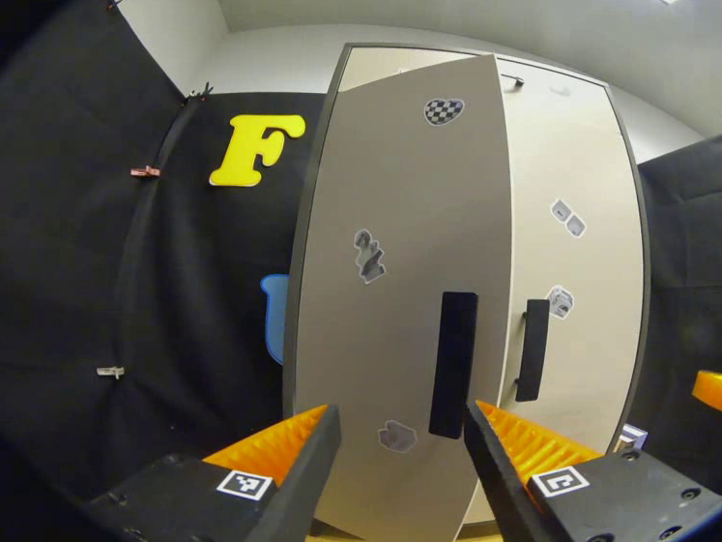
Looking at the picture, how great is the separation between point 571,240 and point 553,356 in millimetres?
168

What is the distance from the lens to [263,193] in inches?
36.84

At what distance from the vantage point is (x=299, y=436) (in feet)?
0.367

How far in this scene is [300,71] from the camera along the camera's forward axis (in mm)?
1057

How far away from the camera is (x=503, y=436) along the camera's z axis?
0.320 feet

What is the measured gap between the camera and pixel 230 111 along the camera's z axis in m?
0.946

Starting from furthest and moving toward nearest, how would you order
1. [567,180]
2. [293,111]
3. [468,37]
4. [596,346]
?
[468,37], [293,111], [567,180], [596,346]

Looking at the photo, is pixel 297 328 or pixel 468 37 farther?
pixel 468 37

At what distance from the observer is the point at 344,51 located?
1.484ft

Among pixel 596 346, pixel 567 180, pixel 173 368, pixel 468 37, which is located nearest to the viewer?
pixel 596 346

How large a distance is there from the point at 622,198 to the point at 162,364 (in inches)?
49.21

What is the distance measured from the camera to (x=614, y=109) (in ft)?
1.197

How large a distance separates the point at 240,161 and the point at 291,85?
46.6cm

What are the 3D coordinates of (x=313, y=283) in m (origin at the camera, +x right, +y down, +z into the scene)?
(-0.059, 0.017, 0.378)

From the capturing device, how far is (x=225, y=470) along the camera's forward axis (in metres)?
0.073

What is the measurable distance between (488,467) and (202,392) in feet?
3.366

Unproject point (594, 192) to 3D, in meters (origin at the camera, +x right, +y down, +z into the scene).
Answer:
(0.324, -0.125, 0.329)

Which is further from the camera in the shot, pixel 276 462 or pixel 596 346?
pixel 596 346

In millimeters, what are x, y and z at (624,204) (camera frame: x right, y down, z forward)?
(380, -109, 319)

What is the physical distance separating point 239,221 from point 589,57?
2.076m

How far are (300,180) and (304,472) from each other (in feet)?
3.195

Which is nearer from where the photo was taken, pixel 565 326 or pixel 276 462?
pixel 276 462

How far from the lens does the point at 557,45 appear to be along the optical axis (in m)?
0.995
